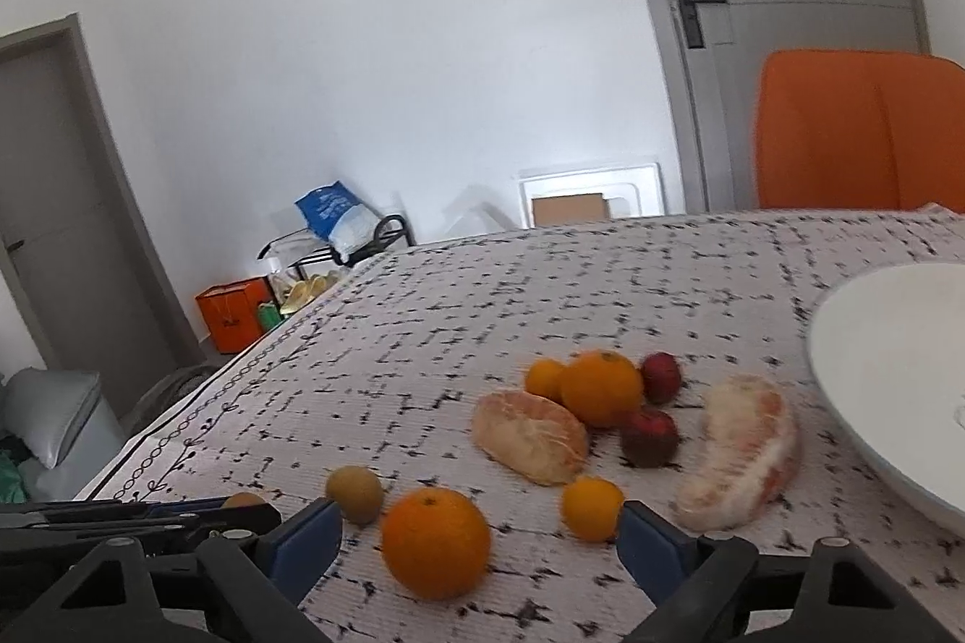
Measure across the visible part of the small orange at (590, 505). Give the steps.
Physical span ≈ 2.4 cm
Edges: (581, 539), (598, 478)
Span in pixels = √((598 - 581)² + (539 - 478)²) = 63 px
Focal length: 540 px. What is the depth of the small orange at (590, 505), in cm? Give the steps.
Distance from the camera = focal length × physical span / span in pixels = 540 × 2.4 / 63 = 20.6 cm
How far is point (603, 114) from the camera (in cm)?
151.4
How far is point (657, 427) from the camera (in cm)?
21.6
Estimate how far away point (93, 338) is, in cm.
215.1
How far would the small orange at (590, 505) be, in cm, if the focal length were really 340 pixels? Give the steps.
Distance from the camera = focal length × physical span / span in pixels = 340 × 2.4 / 63 = 13.0 cm
